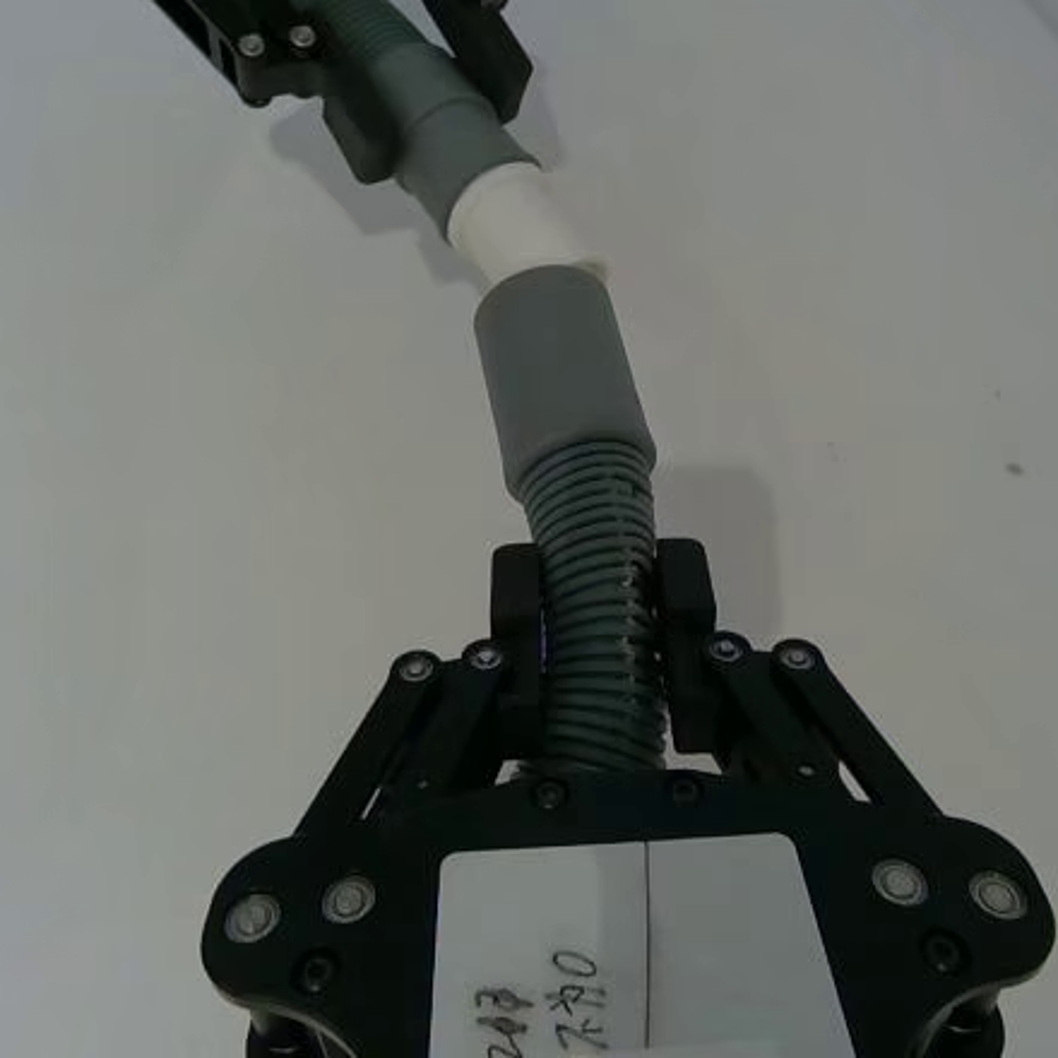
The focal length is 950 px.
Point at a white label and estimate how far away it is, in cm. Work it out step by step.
Position in the image: (645, 958)
Edge pixels: (438, 946), (821, 946)
Apparent span = 821 - 438 = 383 px
True span ≈ 4.1 cm
Depth = focal length × true span / apparent span = 950 × 4.1 / 383 = 10.2 cm
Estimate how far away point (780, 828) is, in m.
0.114
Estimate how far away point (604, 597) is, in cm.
16.6
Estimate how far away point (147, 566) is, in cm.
28.7
